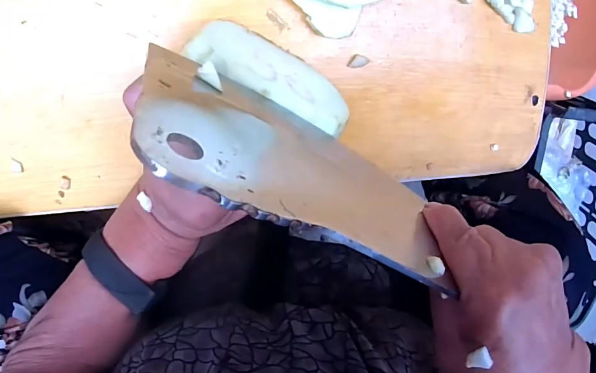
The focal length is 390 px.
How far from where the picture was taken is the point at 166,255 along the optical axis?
0.241m

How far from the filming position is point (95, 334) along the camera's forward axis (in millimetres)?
224

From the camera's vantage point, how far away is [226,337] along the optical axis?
9.10 inches

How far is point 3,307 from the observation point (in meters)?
0.216

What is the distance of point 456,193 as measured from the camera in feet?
1.222

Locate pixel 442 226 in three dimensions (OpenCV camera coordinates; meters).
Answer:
(0.075, 0.020, 0.191)

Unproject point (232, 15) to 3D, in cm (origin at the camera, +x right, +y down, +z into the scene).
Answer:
(-4.0, -11.7, 24.8)

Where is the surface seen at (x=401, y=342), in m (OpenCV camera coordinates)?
(0.075, 0.104, 0.247)

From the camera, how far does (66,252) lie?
291 millimetres

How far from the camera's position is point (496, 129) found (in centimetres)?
33.9

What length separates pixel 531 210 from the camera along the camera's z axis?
0.990ft

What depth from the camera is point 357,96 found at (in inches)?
11.70
